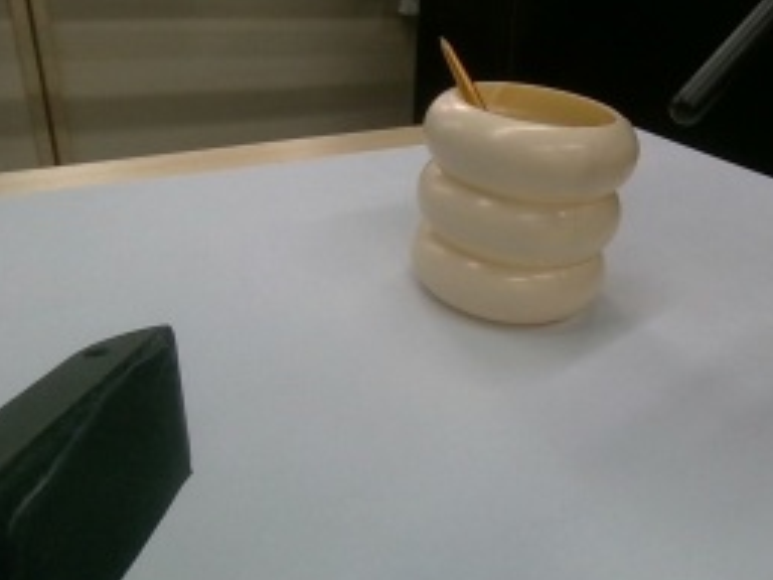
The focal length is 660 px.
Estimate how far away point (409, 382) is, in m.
0.28
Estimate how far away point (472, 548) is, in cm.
20.7
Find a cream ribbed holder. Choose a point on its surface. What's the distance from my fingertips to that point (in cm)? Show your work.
Where the fingertips would meet: pixel (487, 349), depth ≈ 11.4 cm
Cream ribbed holder: pixel (532, 164), depth ≈ 27.8 cm
Ahead = object depth - fingertip depth = 27.8 - 11.4 = 16.4 cm
Right of the fingertips ≈ 3.3 cm
Down from the fingertips ≈ -6.8 cm
Straight-line distance = √(ahead² + right² + down²) = √(16.4² + 3.3² + (-6.8)²) = 18.1 cm
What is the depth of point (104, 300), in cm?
30.1
